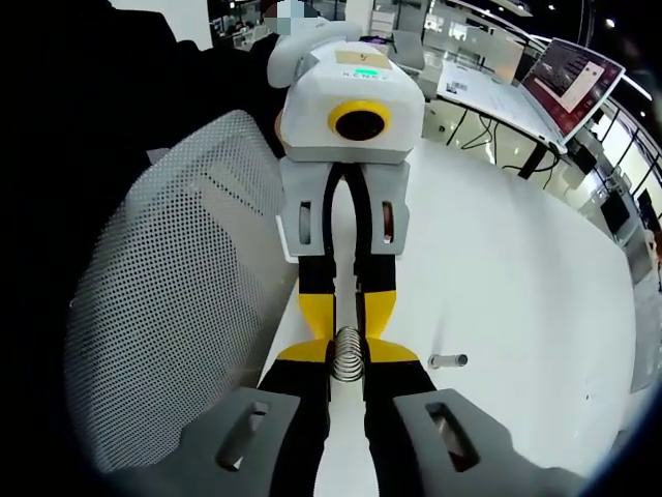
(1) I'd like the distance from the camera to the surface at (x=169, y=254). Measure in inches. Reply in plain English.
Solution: The estimated depth of the surface at (x=169, y=254) from the camera is 5.4 inches.
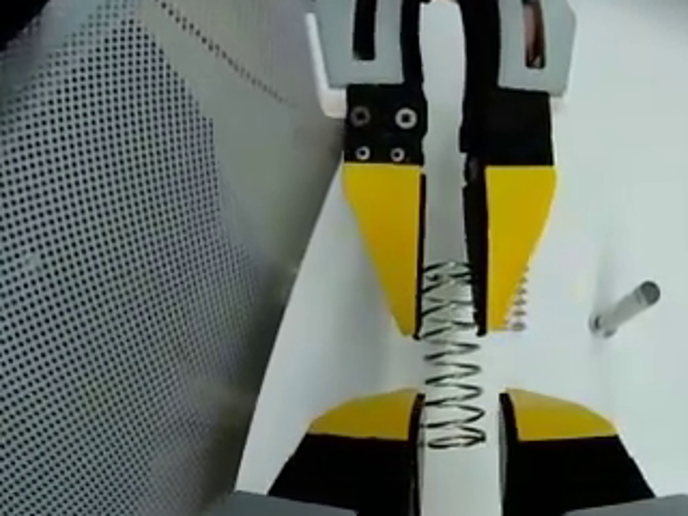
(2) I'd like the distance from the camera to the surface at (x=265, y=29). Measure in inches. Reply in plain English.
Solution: The estimated depth of the surface at (x=265, y=29) from the camera is 9.6 inches.
